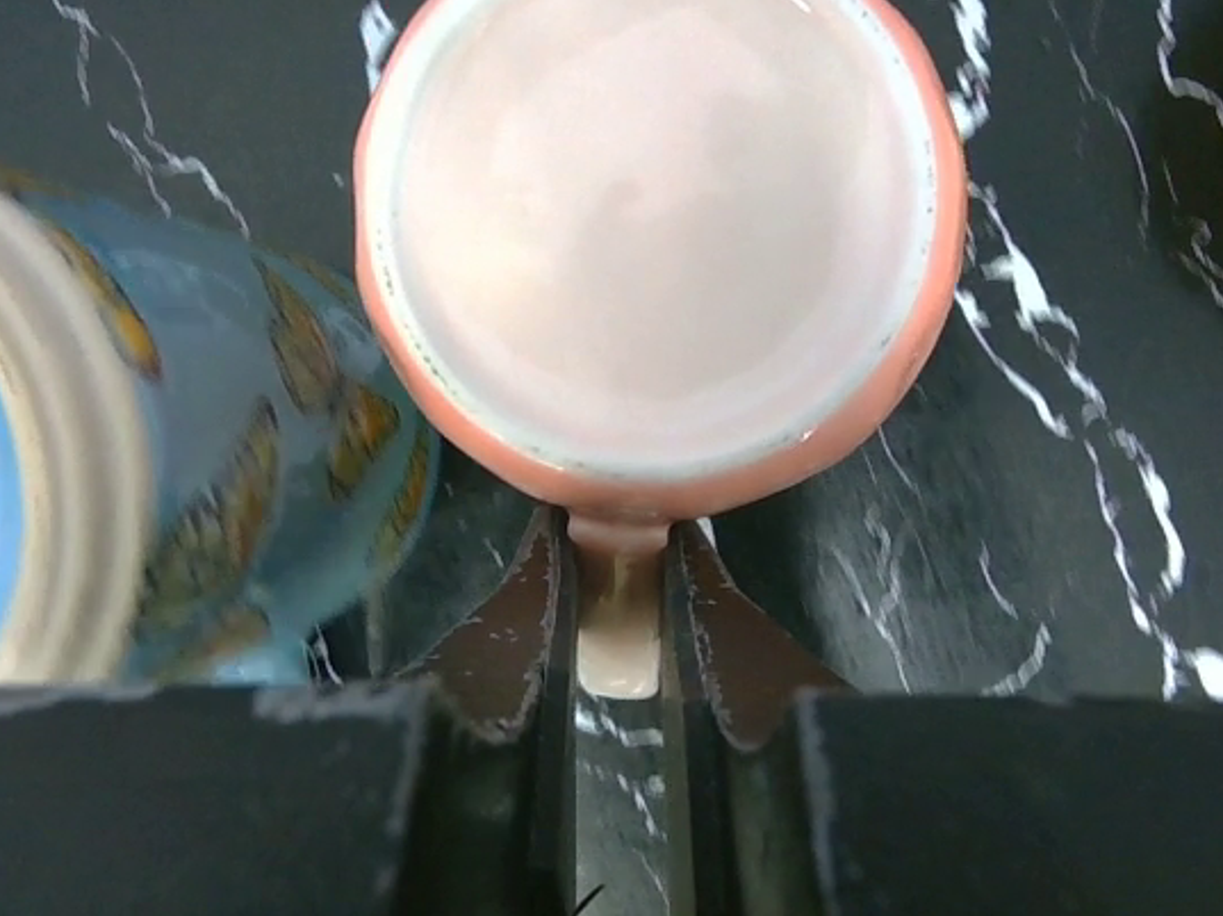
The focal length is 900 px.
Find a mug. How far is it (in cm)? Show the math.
Position in the image: (659, 165)
Opposite edges: (395, 50), (858, 444)
Size in the image = sqrt((858 - 395)^2 + (444 - 50)^2) = 608 px
Actual size: about 7.9 cm
Distance = focal length * actual size / size in the image = 900 * 7.9 / 608 = 11.7 cm
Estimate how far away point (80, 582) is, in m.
0.09
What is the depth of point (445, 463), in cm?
20.5
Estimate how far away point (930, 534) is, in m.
0.20
